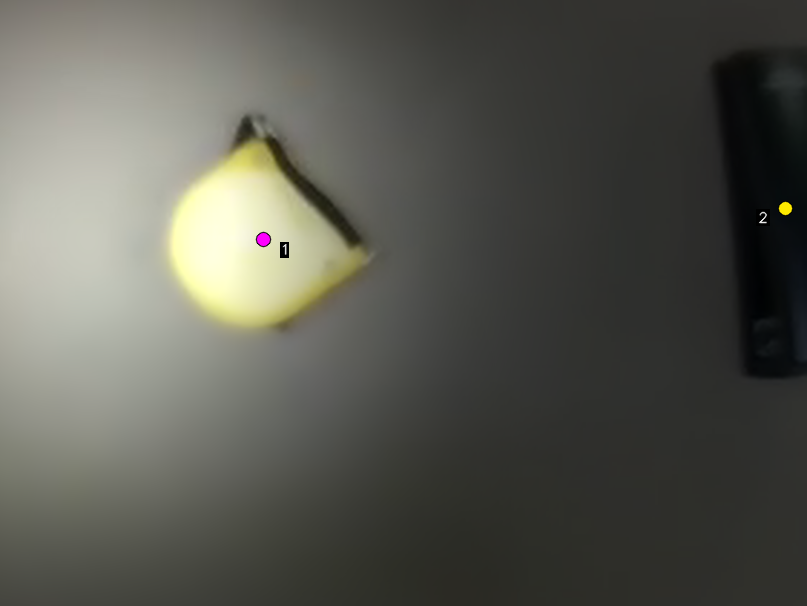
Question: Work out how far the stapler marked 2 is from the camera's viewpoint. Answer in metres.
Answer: 0.317 metres

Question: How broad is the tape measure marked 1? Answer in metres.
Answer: 0.058 metres

